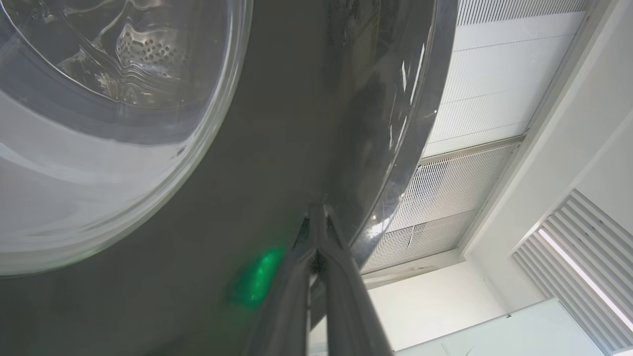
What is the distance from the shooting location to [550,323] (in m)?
1.122

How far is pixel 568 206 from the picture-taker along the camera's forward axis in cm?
154.8

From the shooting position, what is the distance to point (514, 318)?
3.779 feet

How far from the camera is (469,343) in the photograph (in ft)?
3.647

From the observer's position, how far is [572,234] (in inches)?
60.72

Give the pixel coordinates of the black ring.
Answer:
[296, 123]
